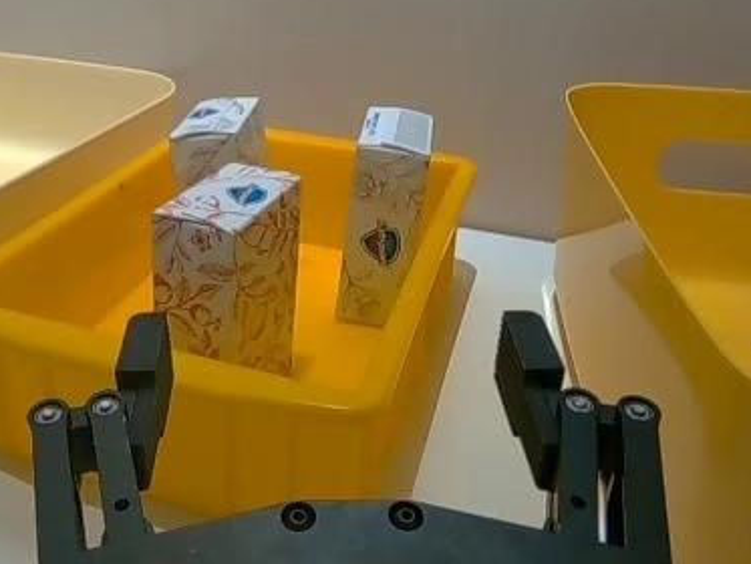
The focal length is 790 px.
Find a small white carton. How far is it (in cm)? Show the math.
Pixel: (393, 150)
Opposite edges: (371, 323), (399, 109)
Span in the image = √((399 − 371)² + (323 − 109)²) = 216 px
True span ≈ 11.0 cm
Depth = focal length × true span ÷ span in the image = 790 × 11.0 ÷ 216 = 40.2 cm
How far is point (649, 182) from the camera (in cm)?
44.4
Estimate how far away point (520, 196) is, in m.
0.515
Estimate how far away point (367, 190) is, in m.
0.380
